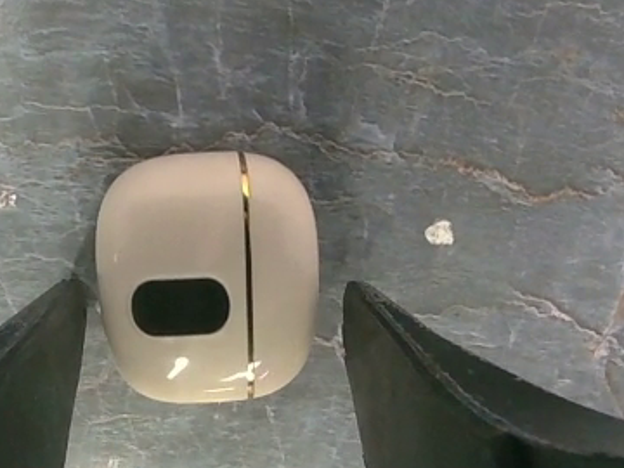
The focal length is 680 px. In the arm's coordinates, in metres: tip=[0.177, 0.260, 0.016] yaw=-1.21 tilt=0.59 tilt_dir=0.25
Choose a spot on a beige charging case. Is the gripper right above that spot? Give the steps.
Beige charging case: pixel (208, 236)
Going straight down, the gripper lands at: (213, 298)
Offset right in the picture ≈ -0.002 m
Offset up in the picture ≈ 0.020 m
Picture right, in the arm's axes = (cos(yaw), sin(yaw)) = (cos(-1.21), sin(-1.21)) = (0.353, -0.936)
Picture up, in the arm's axes = (-sin(yaw), cos(yaw)) = (0.936, 0.353)
Move = offset right · picture right + offset up · picture up = -0.002 · (0.353, -0.936) + 0.020 · (0.936, 0.353) = (0.018, 0.009) m
Target = tip + move = (0.177, 0.260) + (0.018, 0.009) = (0.195, 0.269) m
Length of the move = √(0.018² + 0.009²) = 0.02012 m
Lined up (within 0.02 m)? 0.02012 ≥ 0.02, so no
